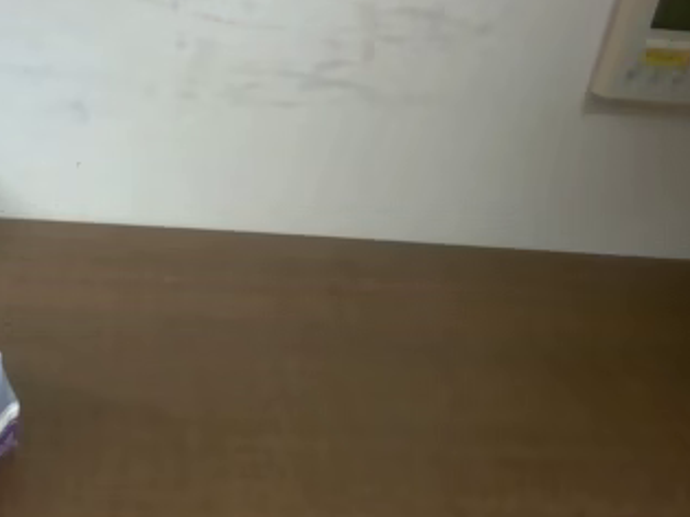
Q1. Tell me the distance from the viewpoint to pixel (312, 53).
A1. 578 millimeters

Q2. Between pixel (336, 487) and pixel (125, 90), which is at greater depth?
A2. pixel (125, 90)

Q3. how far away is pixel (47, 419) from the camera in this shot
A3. 360 millimeters

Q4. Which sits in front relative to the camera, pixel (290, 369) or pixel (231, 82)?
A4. pixel (290, 369)

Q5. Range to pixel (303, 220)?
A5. 638 millimeters

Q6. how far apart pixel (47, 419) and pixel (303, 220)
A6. 327 millimeters

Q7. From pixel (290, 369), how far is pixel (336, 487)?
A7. 107 millimeters

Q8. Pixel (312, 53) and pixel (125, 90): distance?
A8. 151 millimeters

